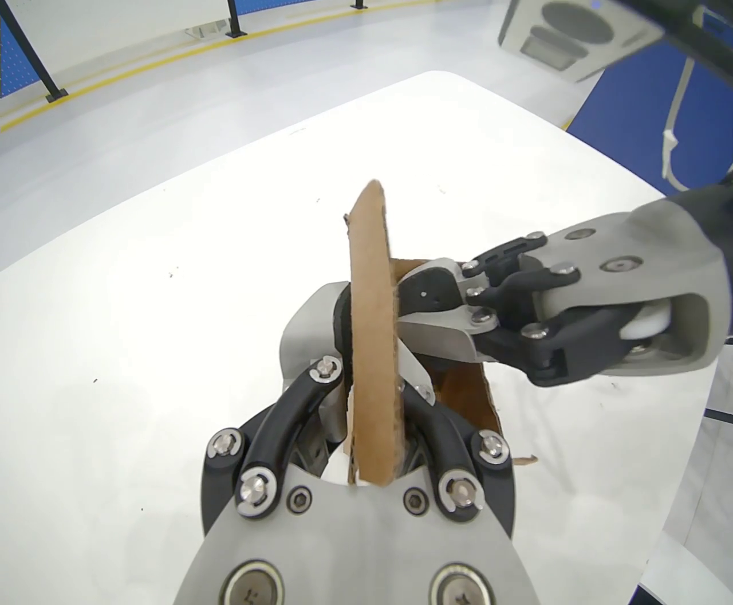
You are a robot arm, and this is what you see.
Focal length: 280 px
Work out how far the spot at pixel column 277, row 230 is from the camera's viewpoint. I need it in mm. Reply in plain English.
The distance between the lens and the spot at pixel column 277, row 230 is 304 millimeters.
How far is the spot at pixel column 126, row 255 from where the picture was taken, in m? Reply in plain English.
From the viewpoint of this photo, the spot at pixel column 126, row 255 is 0.28 meters away.
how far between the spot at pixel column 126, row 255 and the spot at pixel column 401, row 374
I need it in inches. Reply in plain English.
From the spot at pixel column 126, row 255 to the spot at pixel column 401, row 374 it is 13 inches.
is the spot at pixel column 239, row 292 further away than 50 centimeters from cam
No.
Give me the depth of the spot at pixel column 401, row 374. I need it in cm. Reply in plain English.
The camera sees the spot at pixel column 401, row 374 at a depth of 9 centimeters.
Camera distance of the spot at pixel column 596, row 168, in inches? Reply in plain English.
Looking through the camera, the spot at pixel column 596, row 168 is about 16 inches away.
